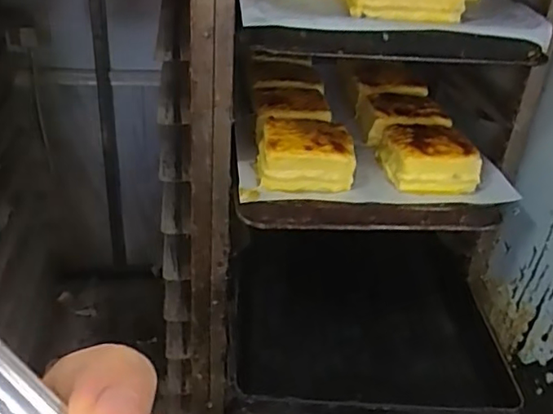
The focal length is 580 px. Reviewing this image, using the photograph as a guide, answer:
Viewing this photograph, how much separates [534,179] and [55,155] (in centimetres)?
119.4

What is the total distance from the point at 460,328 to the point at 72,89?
1010 mm

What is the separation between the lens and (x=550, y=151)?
832mm

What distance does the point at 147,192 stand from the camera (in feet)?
5.487

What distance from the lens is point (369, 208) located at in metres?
0.792

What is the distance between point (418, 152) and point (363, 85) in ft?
0.851

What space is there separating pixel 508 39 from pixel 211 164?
1.388 ft

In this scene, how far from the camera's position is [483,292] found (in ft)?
3.326

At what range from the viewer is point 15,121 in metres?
1.450

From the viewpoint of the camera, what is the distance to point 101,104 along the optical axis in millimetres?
1427

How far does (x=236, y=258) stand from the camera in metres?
0.954

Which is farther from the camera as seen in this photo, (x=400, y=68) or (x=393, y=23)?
(x=400, y=68)

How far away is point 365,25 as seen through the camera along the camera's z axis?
27.04 inches

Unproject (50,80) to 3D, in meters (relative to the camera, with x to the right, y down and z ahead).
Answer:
(-0.525, -0.295, 1.354)

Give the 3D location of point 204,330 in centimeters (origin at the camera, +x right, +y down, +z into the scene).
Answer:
(-12.8, 21.9, 103.1)

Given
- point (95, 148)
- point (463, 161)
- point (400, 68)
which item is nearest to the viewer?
point (463, 161)

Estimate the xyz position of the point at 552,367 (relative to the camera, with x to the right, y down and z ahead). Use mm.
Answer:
(390, 226, 822)

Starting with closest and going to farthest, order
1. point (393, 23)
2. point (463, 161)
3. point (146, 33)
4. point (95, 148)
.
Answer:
point (393, 23), point (463, 161), point (146, 33), point (95, 148)

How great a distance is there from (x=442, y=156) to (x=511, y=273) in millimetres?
258

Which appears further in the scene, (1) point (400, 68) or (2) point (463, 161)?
(1) point (400, 68)

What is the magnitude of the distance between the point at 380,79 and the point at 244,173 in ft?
1.106

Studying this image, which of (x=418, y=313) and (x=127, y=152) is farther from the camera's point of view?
(x=127, y=152)

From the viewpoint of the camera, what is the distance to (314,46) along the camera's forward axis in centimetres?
67.3
